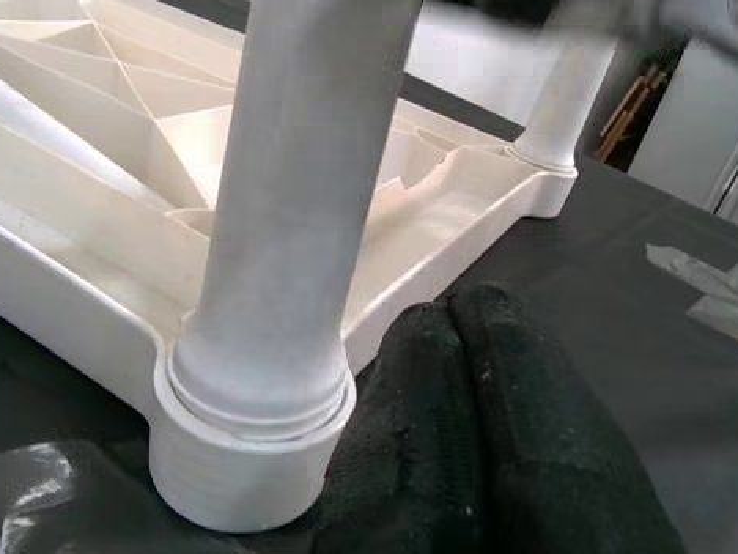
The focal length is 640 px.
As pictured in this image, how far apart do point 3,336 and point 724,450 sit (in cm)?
29.2

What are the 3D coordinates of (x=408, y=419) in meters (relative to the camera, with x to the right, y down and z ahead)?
(0.004, 0.015, 0.067)

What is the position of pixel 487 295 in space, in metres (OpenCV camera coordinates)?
(0.016, 0.002, 0.083)

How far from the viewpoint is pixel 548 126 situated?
1.389ft

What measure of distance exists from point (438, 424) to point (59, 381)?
0.565 ft

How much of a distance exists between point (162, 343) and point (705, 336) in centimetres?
33.0

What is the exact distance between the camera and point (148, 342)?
0.179 metres

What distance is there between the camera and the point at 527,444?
0.063 meters

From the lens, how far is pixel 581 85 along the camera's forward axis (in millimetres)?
405

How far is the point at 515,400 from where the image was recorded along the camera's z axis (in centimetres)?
6.6

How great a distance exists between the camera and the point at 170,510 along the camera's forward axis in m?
0.175

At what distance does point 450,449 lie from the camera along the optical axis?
65 mm

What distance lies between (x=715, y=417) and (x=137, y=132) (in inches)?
11.66

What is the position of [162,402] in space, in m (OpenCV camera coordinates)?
(-0.051, 0.031, 0.165)

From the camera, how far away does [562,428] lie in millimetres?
64

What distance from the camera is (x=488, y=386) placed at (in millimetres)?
68

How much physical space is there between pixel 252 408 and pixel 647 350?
26.6 centimetres

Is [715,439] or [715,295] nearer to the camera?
[715,439]
